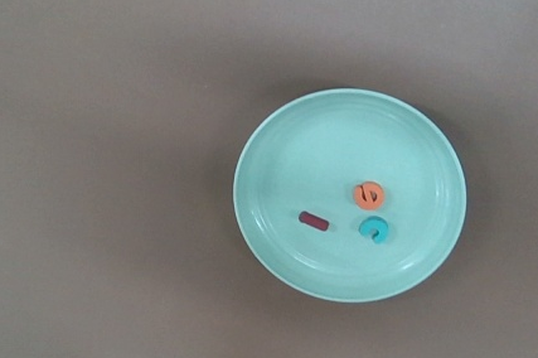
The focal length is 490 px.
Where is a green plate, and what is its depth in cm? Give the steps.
Location: (331, 141)
Edges: (233, 196), (465, 196)
Size in pixels = 465 - 233 = 232 px
Real size ~ 19.5 cm
Distance from the camera = focal length * real size / size in pixels = 490 * 19.5 / 232 = 41.2 cm
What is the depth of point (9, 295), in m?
0.59
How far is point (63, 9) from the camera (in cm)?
43.2
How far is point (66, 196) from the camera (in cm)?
51.2
